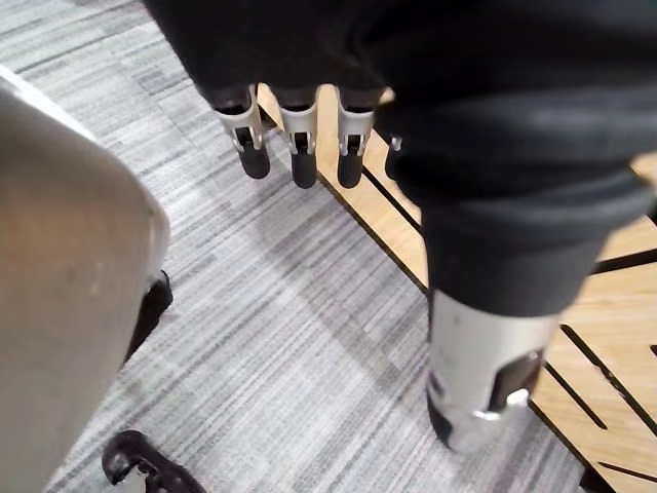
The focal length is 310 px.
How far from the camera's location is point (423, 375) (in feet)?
2.104

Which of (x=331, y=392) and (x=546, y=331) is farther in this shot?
(x=331, y=392)

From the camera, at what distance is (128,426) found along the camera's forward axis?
1.560ft

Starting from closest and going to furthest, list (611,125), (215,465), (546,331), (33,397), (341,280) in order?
(611,125)
(546,331)
(33,397)
(215,465)
(341,280)

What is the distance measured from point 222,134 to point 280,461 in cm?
63.4

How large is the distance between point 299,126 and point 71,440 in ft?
0.562

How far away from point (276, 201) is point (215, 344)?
0.304m

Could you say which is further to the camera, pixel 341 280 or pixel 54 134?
pixel 341 280

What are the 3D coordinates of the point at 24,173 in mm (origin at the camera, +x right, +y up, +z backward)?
(-104, 27, -102)

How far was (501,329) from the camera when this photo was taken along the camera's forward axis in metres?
0.067

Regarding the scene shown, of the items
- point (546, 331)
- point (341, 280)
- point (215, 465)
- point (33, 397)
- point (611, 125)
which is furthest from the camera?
point (341, 280)

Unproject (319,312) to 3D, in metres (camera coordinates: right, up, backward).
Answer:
(-0.035, -0.113, -0.618)

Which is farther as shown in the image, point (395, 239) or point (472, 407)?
point (395, 239)

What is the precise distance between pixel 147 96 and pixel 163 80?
51 millimetres

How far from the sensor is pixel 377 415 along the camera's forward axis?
0.593m

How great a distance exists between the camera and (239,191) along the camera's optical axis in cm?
63.6

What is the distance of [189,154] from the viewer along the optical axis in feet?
2.039

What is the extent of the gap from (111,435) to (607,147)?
632 mm

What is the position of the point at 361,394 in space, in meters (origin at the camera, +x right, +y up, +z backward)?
(0.047, -0.266, -0.596)

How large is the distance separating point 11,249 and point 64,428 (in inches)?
3.08

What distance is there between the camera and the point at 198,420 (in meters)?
0.506

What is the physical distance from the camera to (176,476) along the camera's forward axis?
45.1 centimetres

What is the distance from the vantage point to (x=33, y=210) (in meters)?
0.104
